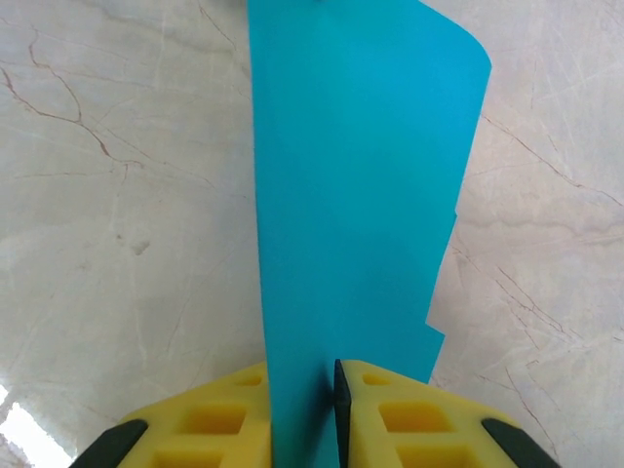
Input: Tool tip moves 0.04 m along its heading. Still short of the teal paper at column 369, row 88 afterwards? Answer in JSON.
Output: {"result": true}
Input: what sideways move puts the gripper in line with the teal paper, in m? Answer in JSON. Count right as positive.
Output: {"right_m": 0.018}
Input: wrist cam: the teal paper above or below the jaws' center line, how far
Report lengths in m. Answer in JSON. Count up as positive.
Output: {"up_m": 0.061}
